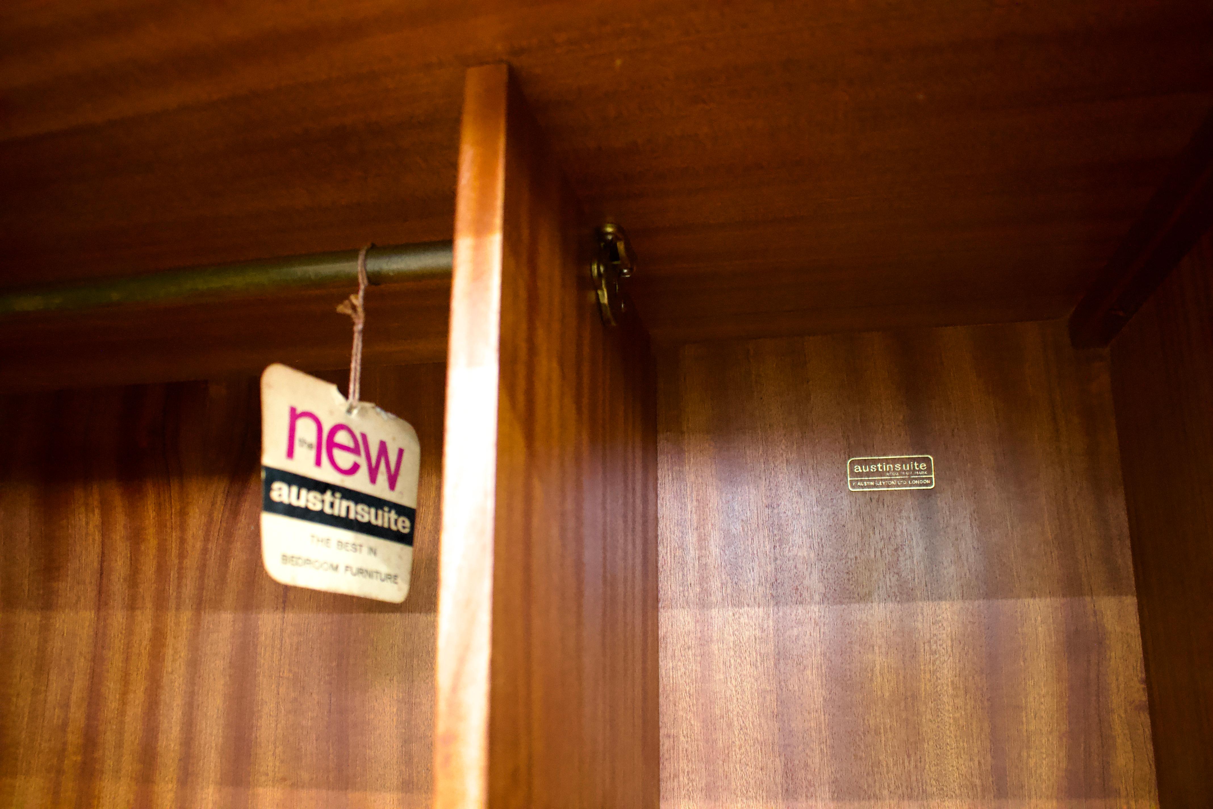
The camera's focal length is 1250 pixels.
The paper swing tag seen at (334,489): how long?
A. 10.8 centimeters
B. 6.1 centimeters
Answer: A
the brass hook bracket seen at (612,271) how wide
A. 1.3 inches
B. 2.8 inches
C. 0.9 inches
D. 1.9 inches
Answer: C
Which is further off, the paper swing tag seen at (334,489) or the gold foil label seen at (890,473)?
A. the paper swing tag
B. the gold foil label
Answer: B
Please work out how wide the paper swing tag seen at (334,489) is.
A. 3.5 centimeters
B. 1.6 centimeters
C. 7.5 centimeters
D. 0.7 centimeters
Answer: C
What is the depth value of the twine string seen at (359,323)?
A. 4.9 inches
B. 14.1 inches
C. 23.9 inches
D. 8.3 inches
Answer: C
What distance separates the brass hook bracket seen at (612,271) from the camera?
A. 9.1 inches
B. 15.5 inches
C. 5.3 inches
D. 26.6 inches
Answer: D
